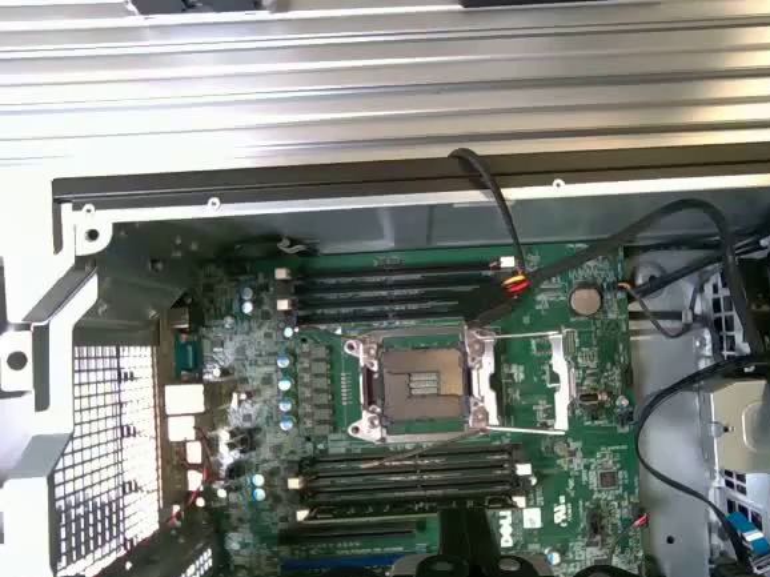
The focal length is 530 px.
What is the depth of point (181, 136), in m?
0.381
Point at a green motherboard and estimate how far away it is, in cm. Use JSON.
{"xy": [380, 412], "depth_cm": 35.4}
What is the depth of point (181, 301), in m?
0.341
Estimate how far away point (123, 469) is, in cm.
27.1
